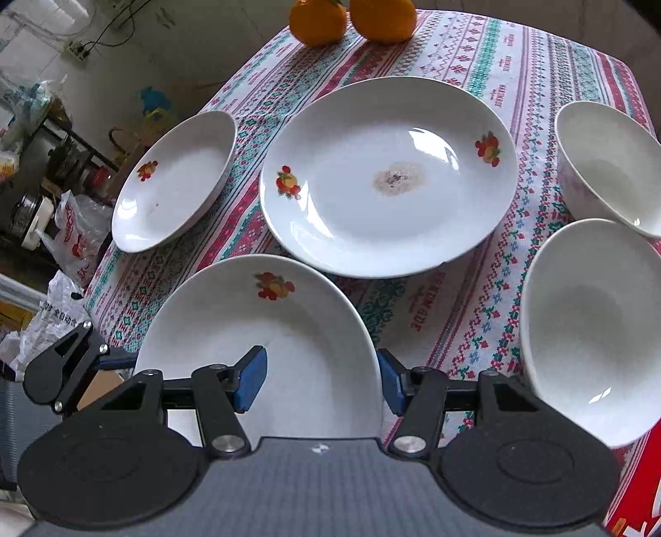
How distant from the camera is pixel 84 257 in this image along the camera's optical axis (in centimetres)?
98.1

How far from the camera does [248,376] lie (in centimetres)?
10.9

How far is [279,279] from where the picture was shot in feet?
0.551

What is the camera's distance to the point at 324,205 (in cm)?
22.5

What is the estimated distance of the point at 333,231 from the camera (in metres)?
0.213

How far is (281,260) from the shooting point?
16.3 cm

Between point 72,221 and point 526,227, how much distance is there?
4.427ft

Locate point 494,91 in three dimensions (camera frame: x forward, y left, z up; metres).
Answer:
(0.212, -0.163, 0.179)

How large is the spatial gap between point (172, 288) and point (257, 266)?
131mm

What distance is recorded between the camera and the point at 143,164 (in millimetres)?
317

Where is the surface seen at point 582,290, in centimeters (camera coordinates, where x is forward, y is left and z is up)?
(12.5, -14.6, -0.4)

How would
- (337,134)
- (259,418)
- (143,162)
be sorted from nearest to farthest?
(259,418) → (337,134) → (143,162)

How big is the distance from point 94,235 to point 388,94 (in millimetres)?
1184

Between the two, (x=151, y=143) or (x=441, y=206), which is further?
(x=151, y=143)

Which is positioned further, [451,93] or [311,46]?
[311,46]

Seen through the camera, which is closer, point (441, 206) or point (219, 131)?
point (441, 206)

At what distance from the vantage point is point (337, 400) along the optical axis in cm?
14.0

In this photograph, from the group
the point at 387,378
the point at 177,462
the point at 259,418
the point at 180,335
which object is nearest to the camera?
the point at 177,462

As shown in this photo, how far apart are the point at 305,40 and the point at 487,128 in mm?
295

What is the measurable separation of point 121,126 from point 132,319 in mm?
1606

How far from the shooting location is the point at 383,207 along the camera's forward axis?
0.208m

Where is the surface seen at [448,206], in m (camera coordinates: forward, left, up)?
(0.187, -0.085, 0.051)

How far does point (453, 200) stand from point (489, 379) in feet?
0.460
